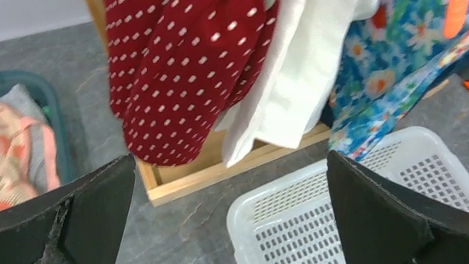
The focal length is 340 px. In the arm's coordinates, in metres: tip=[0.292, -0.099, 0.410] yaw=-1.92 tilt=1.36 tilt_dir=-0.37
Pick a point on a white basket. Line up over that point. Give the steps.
White basket: at (250, 212)
Going straight down, the gripper lands at: (215, 254)
Error right in the image ≈ 0.048 m
Error up in the image ≈ 0.047 m
Image right, in the arm's axes = (cos(yaw), sin(yaw)) = (cos(-1.92), sin(-1.92)) = (-0.342, -0.940)
Image up, in the arm's axes = (-sin(yaw), cos(yaw)) = (0.940, -0.342)
Move = error right × image right + error up × image up = 0.048 × (-0.342, -0.940) + 0.047 × (0.940, -0.342) = (0.028, -0.061) m
Target = tip + move = (0.292, -0.099) + (0.028, -0.061) = (0.320, -0.160) m
Distance to move = √(0.028² + (-0.061)²) = 0.067 m
Lined up to begin with (within 0.02 m)? 0.067 ≥ 0.02, so no
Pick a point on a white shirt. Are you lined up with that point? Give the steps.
White shirt: at (314, 25)
Going straight down, the gripper lands at: (215, 254)
Error right in the image ≈ 0.064 m
Error up in the image ≈ 0.121 m
Image right, in the arm's axes = (cos(yaw), sin(yaw)) = (cos(-1.92), sin(-1.92)) = (-0.342, -0.940)
Image up, in the arm's axes = (-sin(yaw), cos(yaw)) = (0.940, -0.342)
Move = error right × image right + error up × image up = 0.064 × (-0.342, -0.940) + 0.121 × (0.940, -0.342) = (0.092, -0.102) m
Target = tip + move = (0.292, -0.099) + (0.092, -0.102) = (0.384, -0.201) m
Distance to move = √(0.092² + (-0.102)²) = 0.137 m
Lined up (within 0.02 m)? 0.137 ≥ 0.02, so no
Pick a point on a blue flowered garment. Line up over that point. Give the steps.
Blue flowered garment: at (383, 76)
Going straight down, the gripper lands at: (215, 254)
Error right in the image ≈ 0.152 m
Error up in the image ≈ 0.129 m
Image right, in the arm's axes = (cos(yaw), sin(yaw)) = (cos(-1.92), sin(-1.92)) = (-0.342, -0.940)
Image up, in the arm's axes = (-sin(yaw), cos(yaw)) = (0.940, -0.342)
Move = error right × image right + error up × image up = 0.152 × (-0.342, -0.940) + 0.129 × (0.940, -0.342) = (0.069, -0.187) m
Target = tip + move = (0.292, -0.099) + (0.069, -0.187) = (0.361, -0.286) m
Distance to move = √(0.069² + (-0.187)²) = 0.199 m
Lined up to begin with (within 0.02 m)? 0.199 ≥ 0.02, so no
